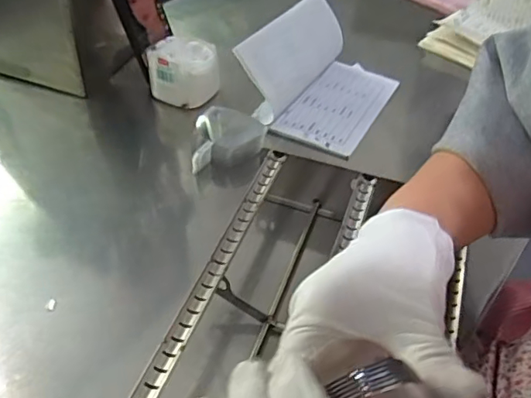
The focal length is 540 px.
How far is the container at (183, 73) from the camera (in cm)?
65.7
